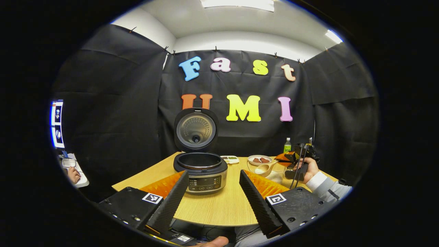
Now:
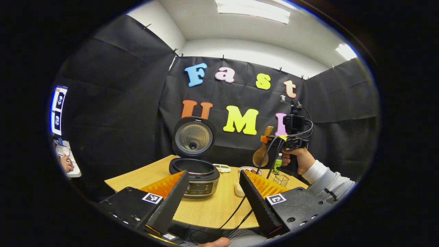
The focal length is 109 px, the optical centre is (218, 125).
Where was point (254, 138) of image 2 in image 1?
[260, 125]
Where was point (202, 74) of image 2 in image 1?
[197, 68]
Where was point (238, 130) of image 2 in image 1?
[242, 118]
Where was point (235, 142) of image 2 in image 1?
[240, 131]
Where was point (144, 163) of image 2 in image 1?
[152, 164]
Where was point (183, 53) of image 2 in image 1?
[175, 49]
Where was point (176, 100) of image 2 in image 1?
[175, 96]
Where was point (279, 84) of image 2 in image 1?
[277, 69]
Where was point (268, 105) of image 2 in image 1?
[269, 90]
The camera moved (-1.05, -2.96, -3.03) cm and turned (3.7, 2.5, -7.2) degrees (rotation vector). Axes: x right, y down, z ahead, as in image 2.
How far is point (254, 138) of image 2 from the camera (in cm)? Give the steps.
Same point in image 1: (260, 125)
Lens distortion: small
Without the rotation = (260, 125) rotated by (-3.7, -2.5, 7.2) degrees = (254, 137)
Parallax in y = 137 - 138 = -1 px, too small to triangulate
Depth ≈ 102.1 cm
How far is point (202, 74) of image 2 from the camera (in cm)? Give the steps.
Same point in image 1: (197, 68)
Lens distortion: too large to triangulate
Depth ≈ 106.5 cm
